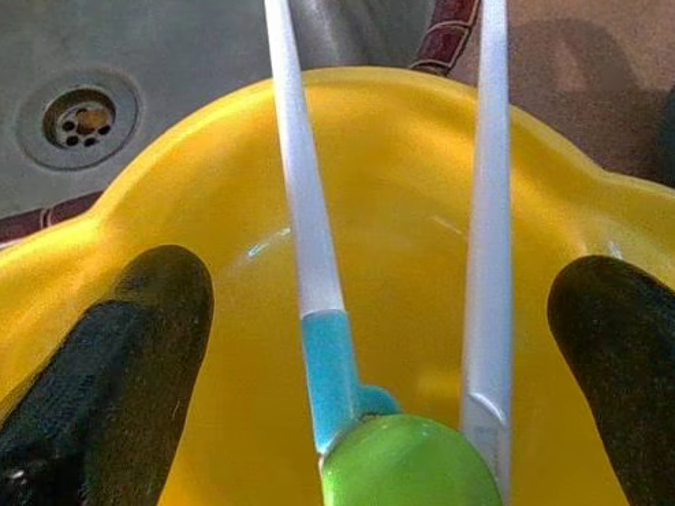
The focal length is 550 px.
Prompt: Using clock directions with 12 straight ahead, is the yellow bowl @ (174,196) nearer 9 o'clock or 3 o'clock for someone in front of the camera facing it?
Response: 3 o'clock

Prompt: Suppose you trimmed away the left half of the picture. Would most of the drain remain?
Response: no

